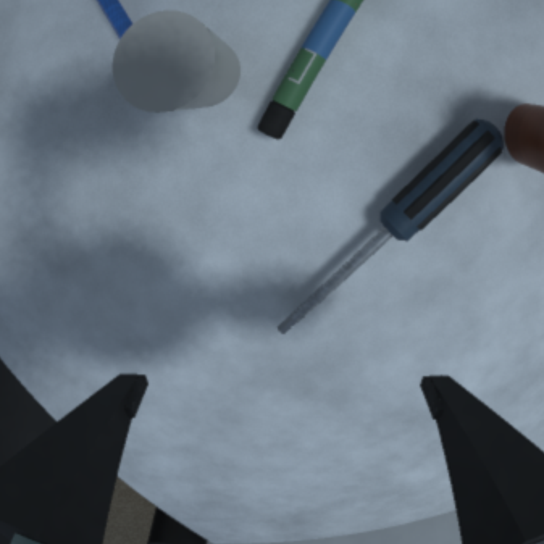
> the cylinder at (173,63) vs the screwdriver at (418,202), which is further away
The screwdriver.
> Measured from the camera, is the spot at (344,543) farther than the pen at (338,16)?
Yes.
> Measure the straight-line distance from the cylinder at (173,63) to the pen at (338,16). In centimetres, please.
6.5 cm.
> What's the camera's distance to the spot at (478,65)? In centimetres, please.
10.9 cm.
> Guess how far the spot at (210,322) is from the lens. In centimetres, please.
17.8 cm.
